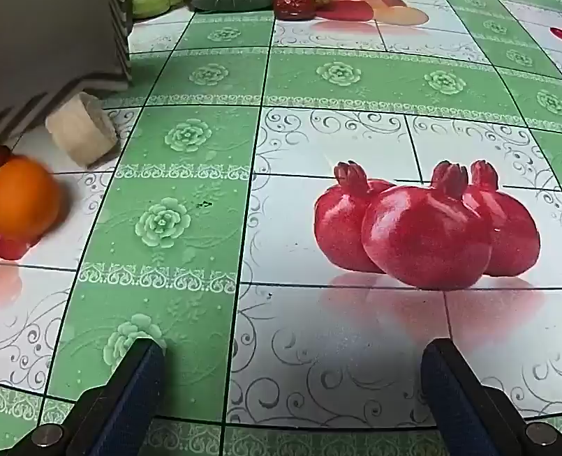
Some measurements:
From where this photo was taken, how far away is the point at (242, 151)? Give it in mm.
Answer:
About 177 millimeters.
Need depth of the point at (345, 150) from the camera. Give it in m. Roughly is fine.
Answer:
About 0.18 meters.
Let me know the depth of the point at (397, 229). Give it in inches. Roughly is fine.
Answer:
About 6 inches.
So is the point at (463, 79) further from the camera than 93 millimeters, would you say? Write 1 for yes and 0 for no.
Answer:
1
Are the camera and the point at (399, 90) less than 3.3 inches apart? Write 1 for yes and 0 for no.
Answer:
0
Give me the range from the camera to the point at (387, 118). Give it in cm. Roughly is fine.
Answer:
About 19 centimeters.
